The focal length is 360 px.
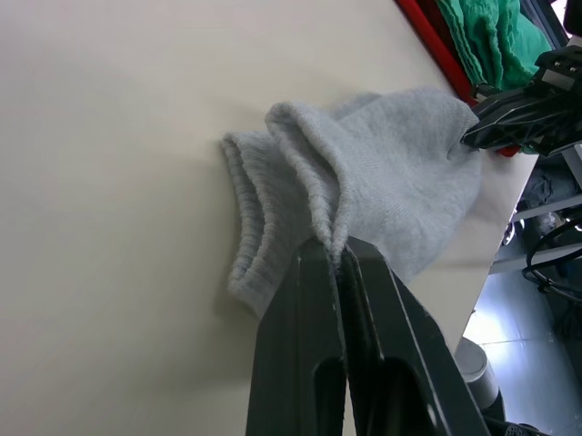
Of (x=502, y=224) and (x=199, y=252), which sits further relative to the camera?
(x=502, y=224)

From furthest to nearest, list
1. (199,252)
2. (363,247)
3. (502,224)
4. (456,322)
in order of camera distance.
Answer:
1. (502,224)
2. (456,322)
3. (199,252)
4. (363,247)

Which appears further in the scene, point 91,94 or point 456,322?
point 456,322

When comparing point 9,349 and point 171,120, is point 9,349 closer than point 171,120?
Yes

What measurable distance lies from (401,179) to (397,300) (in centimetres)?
9.7

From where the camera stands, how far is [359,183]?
10.3 cm

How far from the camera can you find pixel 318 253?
78 mm

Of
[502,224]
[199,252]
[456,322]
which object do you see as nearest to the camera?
[199,252]

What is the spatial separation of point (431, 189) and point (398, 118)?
3.7cm

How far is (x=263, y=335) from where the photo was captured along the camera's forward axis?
2.46 inches

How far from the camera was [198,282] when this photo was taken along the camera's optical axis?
11.1 cm

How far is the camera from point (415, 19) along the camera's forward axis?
0.315 meters

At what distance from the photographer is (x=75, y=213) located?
0.320 feet

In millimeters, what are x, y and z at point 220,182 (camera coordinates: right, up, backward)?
(-25, 13, -127)

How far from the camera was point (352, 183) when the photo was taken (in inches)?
3.87

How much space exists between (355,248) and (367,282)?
12 mm

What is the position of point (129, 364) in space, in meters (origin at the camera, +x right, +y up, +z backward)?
(-0.043, -0.039, -0.094)

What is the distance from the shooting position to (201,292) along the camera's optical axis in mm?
110

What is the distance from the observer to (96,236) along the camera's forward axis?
0.099 metres

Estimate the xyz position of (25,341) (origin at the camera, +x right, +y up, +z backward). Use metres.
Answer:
(-0.063, -0.029, -0.083)

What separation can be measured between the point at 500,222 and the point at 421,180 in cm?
14.9

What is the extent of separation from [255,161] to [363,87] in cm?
11.5

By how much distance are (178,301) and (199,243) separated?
19mm
